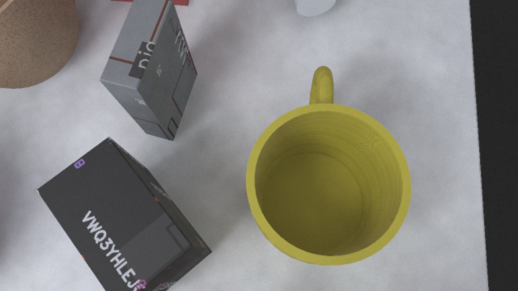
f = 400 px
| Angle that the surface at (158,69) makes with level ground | 90 deg |
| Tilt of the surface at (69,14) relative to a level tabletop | 79 deg |
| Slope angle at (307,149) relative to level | 83 deg |
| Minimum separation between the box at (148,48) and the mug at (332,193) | 67 mm |
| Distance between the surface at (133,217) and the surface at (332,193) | 136 mm |
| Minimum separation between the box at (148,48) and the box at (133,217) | 25 mm |
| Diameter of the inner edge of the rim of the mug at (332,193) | 76 mm |
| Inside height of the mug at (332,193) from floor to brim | 72 mm |
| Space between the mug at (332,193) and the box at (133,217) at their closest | 33 mm |
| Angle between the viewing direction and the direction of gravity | 17 deg |
